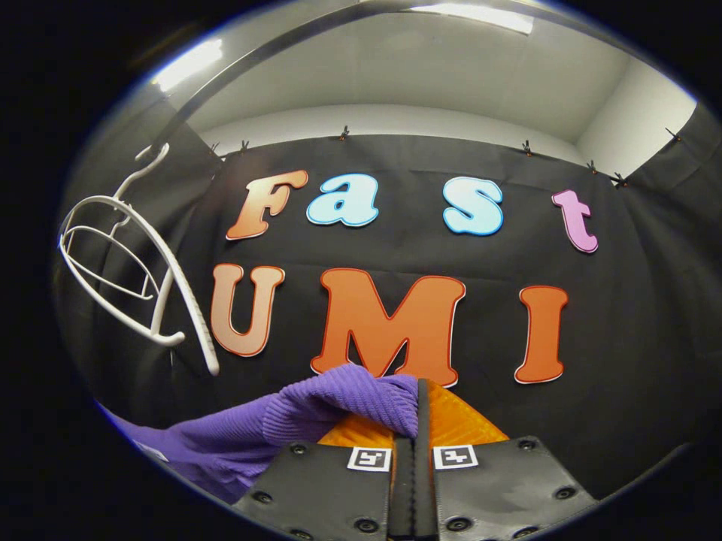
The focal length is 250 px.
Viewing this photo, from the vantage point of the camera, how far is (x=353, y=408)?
3.61 inches

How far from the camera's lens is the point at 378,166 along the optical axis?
0.70 metres

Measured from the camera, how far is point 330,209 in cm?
65.3

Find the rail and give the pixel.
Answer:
[262,55]

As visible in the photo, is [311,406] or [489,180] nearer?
[311,406]

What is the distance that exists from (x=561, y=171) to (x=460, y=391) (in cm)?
97.3

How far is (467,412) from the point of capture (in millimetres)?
86

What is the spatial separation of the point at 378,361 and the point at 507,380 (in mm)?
297

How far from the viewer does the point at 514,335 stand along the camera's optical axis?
0.45 meters

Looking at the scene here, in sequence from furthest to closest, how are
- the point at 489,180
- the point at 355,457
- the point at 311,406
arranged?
the point at 489,180 → the point at 311,406 → the point at 355,457

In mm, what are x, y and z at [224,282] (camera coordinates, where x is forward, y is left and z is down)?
(636, 408, 35)

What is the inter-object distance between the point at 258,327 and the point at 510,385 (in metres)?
0.63

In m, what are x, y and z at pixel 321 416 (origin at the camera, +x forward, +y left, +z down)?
(0.105, 0.025, 0.085)

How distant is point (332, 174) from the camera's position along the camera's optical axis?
71.7cm

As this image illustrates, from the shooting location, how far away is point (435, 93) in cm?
134.3

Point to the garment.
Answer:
(301, 421)

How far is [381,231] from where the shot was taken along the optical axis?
0.60 metres

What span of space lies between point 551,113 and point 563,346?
2.18 metres
